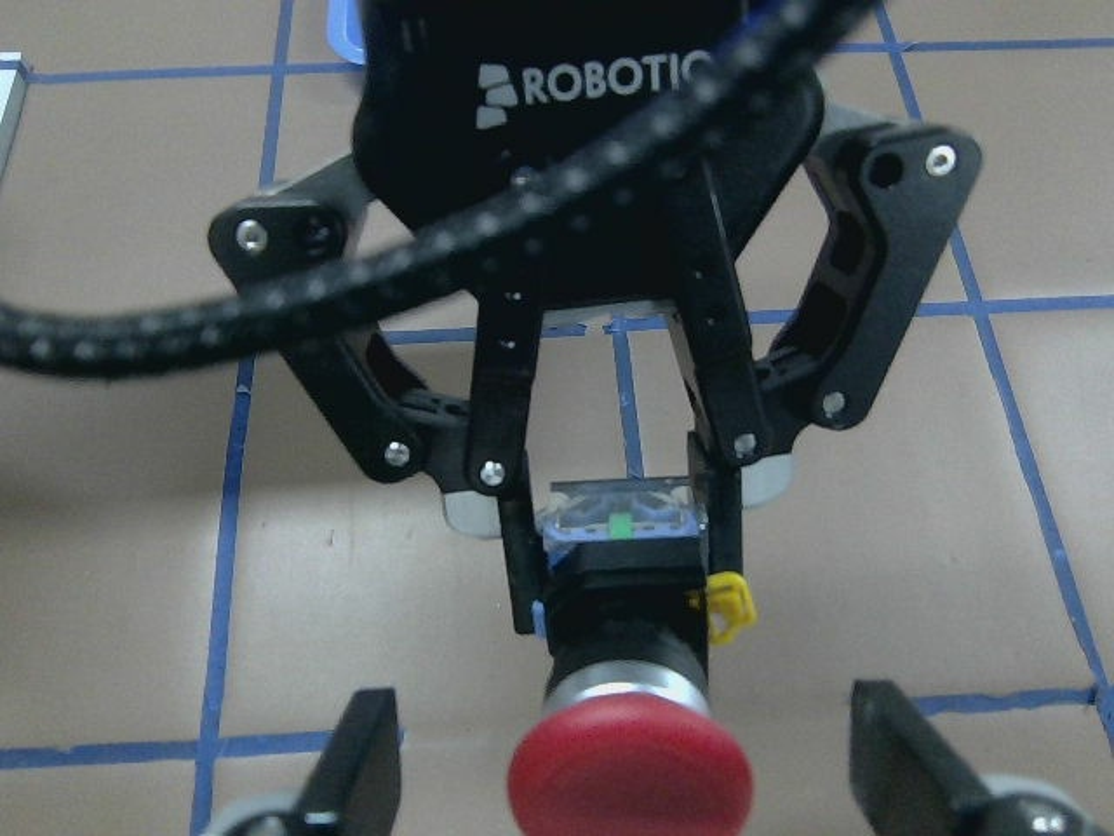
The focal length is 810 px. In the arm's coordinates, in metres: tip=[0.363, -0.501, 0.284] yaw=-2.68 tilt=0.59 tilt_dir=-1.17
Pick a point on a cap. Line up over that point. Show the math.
Cap: at (630, 781)
Going straight down, the gripper lands at: (620, 709)
Error right in the image: about -0.002 m
Error up in the image: about -0.015 m
Image right, in the arm's axes = (cos(yaw), sin(yaw)) = (cos(-2.68), sin(-2.68)) = (-0.895, -0.445)
Image up, in the arm's axes = (-sin(yaw), cos(yaw)) = (0.445, -0.895)
Move = error right * image right + error up * image up = -0.002 * (-0.895, -0.445) + (-0.015) * (0.445, -0.895) = (-0.005, 0.014) m
New position = tip + move = (0.363, -0.501) + (-0.005, 0.014) = (0.358, -0.487) m
Distance to move = sqrt((-0.005)^2 + 0.014^2) = 0.015 m
Already lined up (within 0.02 m)? 0.015 < 0.02, so yes
